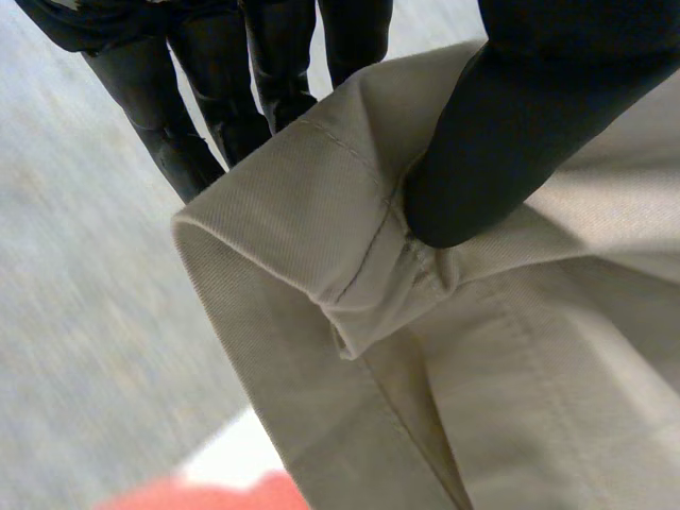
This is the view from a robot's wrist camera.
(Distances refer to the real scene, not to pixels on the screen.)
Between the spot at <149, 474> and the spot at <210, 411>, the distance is 11.0 centimetres.
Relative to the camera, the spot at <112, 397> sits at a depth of 53.3 centimetres.
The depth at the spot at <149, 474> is 55.5 centimetres.
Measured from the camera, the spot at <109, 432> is 53.6 centimetres away.
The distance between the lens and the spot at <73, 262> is 50.9 centimetres.
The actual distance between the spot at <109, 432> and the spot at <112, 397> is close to 4.7 centimetres.
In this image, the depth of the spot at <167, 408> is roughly 55.8 centimetres.
